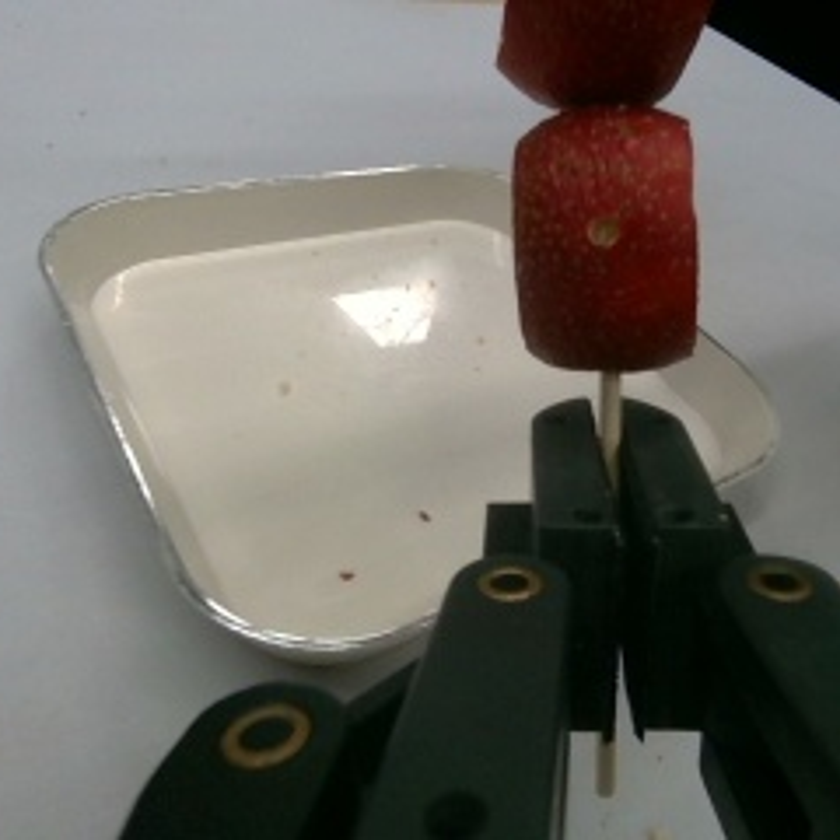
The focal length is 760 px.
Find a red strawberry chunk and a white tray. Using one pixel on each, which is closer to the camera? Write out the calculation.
Red strawberry chunk: at (600, 166), depth: about 7.7 cm
White tray: at (323, 386), depth: about 19.0 cm
Depths: 7.7 < 19.0
Closer: red strawberry chunk
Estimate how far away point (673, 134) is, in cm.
7.8
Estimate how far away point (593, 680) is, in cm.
7.7
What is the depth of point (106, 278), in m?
0.20
